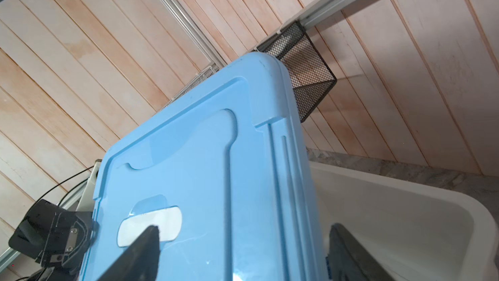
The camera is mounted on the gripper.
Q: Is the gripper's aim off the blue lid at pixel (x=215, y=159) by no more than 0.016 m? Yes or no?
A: No.
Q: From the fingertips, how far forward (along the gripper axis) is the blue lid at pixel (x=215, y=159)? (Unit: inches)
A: Approximately 3.5 in.
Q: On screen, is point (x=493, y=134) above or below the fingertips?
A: Above.
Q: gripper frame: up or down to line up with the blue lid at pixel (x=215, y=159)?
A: Down.
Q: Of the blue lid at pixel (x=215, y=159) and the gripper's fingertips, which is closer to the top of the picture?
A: The blue lid at pixel (x=215, y=159).
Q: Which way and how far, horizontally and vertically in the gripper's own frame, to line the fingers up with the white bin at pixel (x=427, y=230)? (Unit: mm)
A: Right 231 mm and down 164 mm.
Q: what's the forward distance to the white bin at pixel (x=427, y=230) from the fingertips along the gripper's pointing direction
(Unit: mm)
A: Approximately 120 mm.
